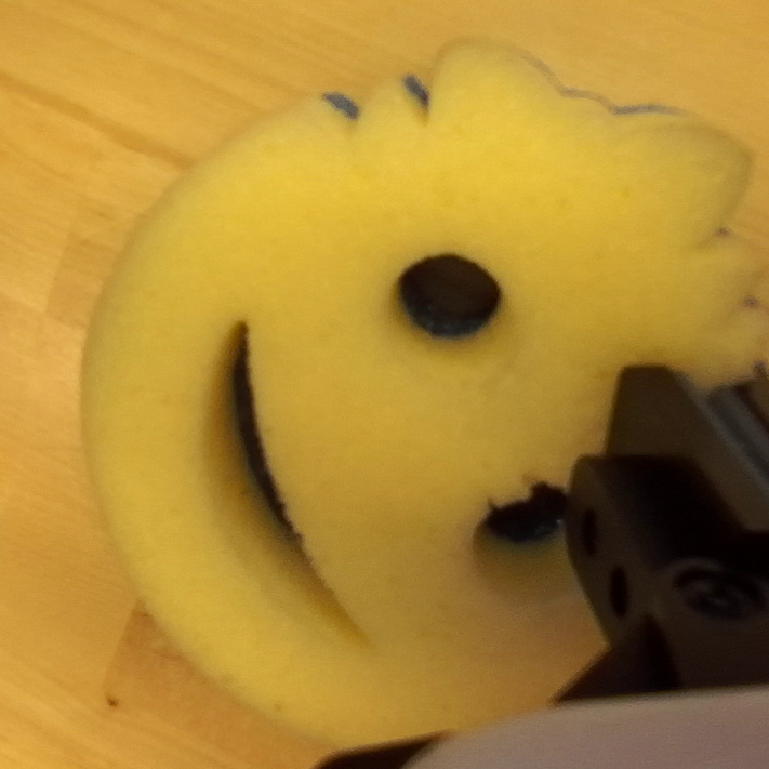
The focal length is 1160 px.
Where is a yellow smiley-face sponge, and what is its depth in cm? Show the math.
Location: (403, 438)
Opposite edges: (232, 695), (559, 81)
Size in pixels = sqrt((559 - 232)^2 + (695 - 81)^2) = 696 px
True size: about 10.2 cm
Distance = focal length * true size / size in pixels = 1160 * 10.2 / 696 = 17.0 cm
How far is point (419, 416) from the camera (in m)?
0.162
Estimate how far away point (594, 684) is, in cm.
10.8
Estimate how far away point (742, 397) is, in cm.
14.2
